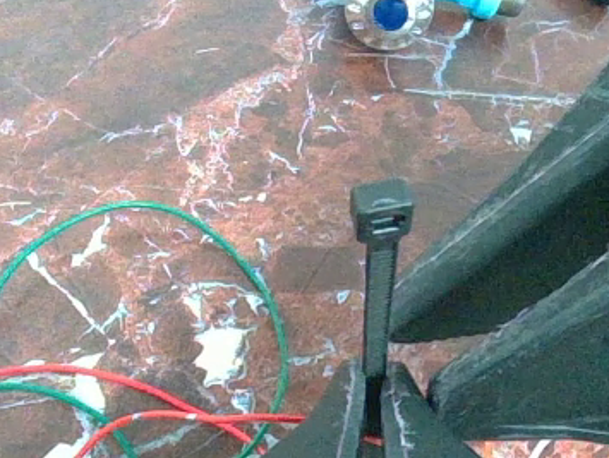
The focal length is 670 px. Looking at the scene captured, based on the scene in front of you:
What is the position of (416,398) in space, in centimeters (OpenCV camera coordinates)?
(1.9, 2.9, 11.3)

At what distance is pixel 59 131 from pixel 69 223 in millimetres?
42

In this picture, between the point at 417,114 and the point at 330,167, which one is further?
the point at 417,114

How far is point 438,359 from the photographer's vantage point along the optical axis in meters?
0.215

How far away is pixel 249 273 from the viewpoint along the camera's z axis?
225mm

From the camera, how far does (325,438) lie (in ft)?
0.312

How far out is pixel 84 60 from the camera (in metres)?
0.276

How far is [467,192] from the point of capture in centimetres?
26.6

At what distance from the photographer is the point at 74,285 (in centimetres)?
21.3

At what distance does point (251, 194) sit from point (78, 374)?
88mm

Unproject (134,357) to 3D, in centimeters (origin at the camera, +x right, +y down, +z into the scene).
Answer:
(-4.9, 3.8, 20.0)

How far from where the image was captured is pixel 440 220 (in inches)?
10.03

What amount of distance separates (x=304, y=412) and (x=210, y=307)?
0.149 ft

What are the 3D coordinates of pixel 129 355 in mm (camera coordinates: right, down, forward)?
(-51, 38, 200)

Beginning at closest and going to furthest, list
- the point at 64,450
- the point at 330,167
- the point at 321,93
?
the point at 64,450, the point at 330,167, the point at 321,93

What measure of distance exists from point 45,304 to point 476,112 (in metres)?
0.194

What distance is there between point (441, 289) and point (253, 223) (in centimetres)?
11.3

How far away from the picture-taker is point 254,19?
0.312 metres

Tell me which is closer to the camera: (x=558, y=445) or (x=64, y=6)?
(x=558, y=445)

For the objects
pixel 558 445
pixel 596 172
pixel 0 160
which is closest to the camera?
pixel 596 172

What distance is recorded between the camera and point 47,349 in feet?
0.650

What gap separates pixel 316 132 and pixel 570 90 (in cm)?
13.8
